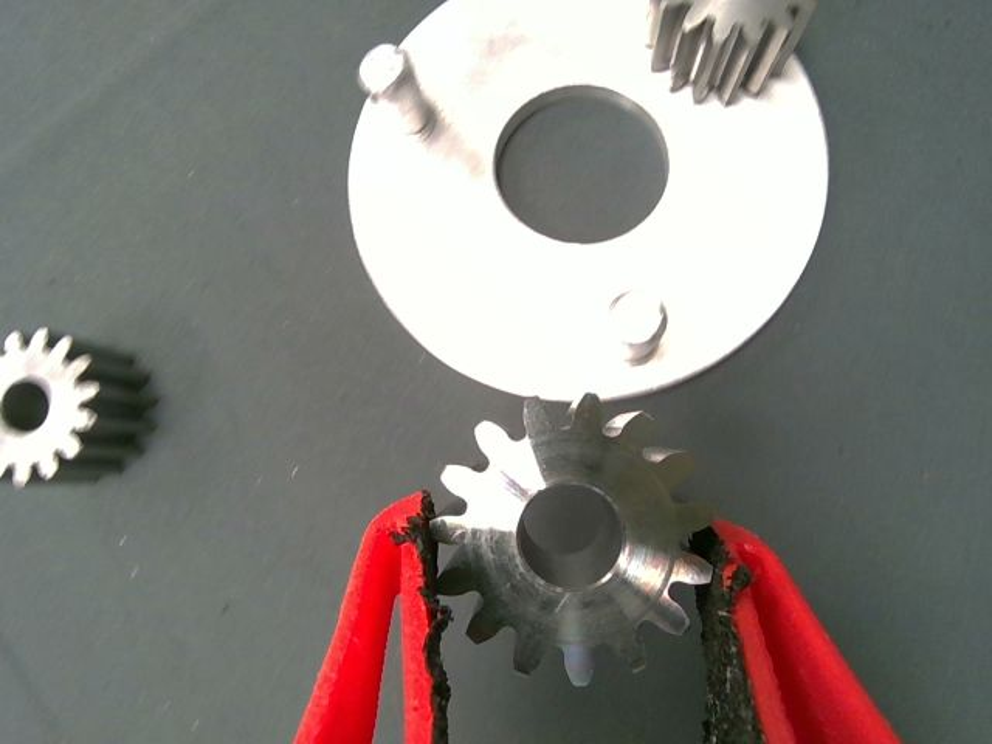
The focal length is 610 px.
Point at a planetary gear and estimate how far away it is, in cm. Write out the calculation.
Position in the image: (73, 399)
Edges: (77, 343), (77, 479)
Apparent span = 479 - 343 = 136 px
True span: about 3.7 cm
Depth = focal length * true span / apparent span = 610 * 3.7 / 136 = 16.6 cm
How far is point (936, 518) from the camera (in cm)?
15.7
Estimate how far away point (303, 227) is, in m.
0.184
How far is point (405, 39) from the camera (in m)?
0.182
